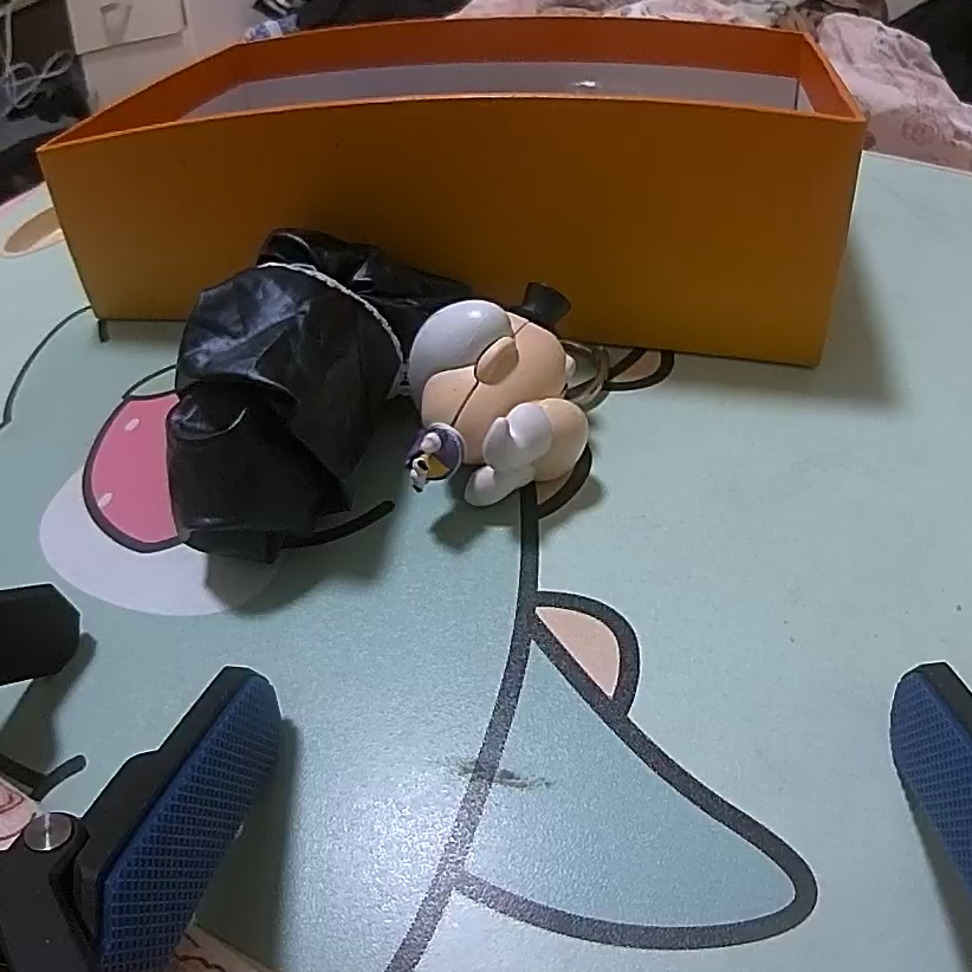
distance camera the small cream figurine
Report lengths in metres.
0.16

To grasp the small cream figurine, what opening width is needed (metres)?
0.03

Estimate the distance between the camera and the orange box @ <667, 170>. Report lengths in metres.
0.17

